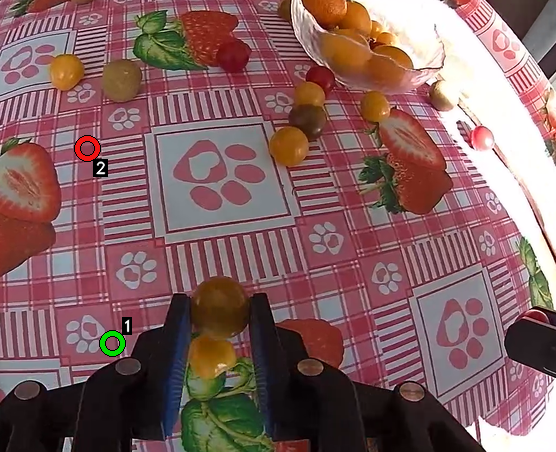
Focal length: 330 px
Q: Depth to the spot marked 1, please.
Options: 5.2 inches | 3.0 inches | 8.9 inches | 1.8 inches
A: 5.2 inches
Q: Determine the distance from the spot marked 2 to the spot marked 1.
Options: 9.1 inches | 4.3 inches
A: 4.3 inches
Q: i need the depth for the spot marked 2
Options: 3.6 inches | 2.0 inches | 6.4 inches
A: 6.4 inches
